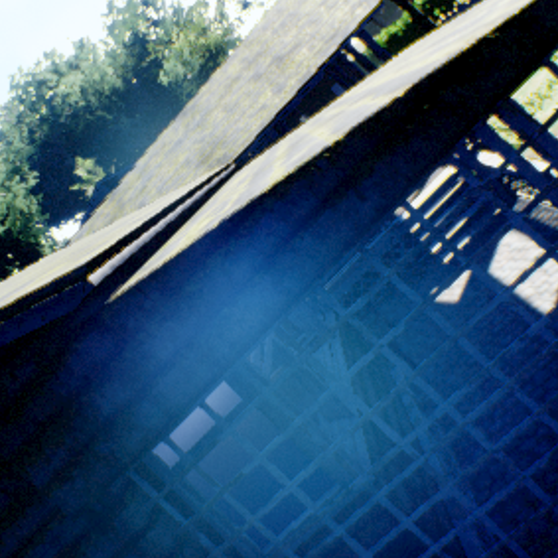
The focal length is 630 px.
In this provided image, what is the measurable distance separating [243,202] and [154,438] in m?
1.47

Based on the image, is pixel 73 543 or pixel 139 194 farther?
pixel 139 194

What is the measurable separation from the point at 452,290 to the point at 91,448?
9212 millimetres

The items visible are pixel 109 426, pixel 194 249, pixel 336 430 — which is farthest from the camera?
pixel 336 430

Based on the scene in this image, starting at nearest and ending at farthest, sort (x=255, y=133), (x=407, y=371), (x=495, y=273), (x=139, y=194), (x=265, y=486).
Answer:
(x=407, y=371)
(x=265, y=486)
(x=495, y=273)
(x=255, y=133)
(x=139, y=194)

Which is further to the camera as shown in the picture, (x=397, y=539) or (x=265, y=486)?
(x=265, y=486)

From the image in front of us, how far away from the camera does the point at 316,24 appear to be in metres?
14.1

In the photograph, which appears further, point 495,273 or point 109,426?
point 495,273

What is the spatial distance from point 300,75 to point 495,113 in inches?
387

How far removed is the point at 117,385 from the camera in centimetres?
363

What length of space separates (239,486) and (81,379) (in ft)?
22.3

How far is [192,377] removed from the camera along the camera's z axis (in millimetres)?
3609

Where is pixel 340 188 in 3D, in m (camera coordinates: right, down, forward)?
(0.30, -0.48, 3.34)

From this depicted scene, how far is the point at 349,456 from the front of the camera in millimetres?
4867

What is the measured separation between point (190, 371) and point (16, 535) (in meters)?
2.08

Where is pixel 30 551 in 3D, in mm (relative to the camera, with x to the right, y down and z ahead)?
(-1789, 1932, 4483)

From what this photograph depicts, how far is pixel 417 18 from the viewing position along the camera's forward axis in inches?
1683

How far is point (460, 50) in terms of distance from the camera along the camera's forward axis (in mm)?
3180

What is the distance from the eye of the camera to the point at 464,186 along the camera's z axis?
13.1m

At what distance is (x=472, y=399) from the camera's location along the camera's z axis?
29.0 ft

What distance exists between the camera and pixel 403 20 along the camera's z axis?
60.7m

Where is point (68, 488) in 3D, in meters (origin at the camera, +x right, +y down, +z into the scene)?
(-1.29, 1.25, 3.79)

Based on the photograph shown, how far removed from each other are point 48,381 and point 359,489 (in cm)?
247
